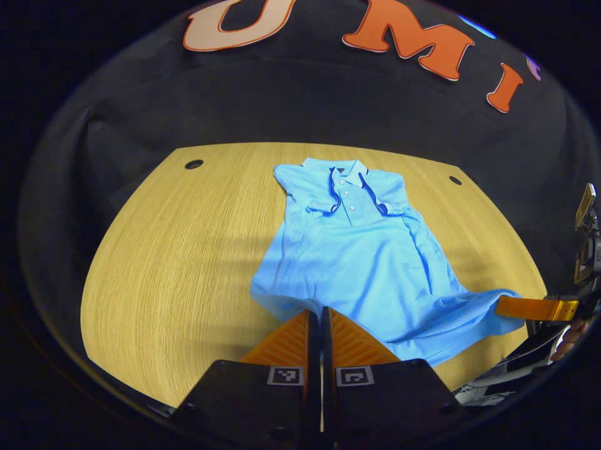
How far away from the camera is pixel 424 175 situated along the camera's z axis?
52.9cm

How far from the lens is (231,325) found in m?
0.22

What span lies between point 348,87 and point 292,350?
60.1 cm

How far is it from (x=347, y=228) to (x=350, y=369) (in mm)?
295

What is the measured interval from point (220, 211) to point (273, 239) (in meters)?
0.13

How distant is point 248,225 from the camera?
0.35 m

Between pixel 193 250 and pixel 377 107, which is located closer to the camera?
pixel 193 250

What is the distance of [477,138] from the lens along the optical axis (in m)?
0.47

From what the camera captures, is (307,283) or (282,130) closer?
(307,283)

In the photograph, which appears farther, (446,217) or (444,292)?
(446,217)

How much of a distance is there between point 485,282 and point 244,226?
19.42 inches

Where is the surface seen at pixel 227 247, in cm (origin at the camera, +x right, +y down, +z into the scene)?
(-12.0, 4.0, 31.1)

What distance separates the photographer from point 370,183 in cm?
44.7

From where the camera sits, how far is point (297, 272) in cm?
28.2

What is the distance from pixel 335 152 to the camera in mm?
573

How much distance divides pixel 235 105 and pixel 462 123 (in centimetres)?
73.9

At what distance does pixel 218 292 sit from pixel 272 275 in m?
0.09

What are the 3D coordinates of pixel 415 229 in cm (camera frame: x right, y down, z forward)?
(22.0, 0.9, 34.0)

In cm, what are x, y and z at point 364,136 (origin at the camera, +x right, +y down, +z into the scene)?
(19.7, -32.6, 56.3)

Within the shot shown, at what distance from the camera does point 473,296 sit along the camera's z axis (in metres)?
0.21

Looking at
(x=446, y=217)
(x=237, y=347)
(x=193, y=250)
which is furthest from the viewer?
(x=446, y=217)

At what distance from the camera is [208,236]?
0.32 meters

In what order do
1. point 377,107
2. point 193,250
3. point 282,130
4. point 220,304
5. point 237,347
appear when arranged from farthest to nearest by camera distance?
point 282,130 > point 377,107 > point 193,250 > point 220,304 > point 237,347
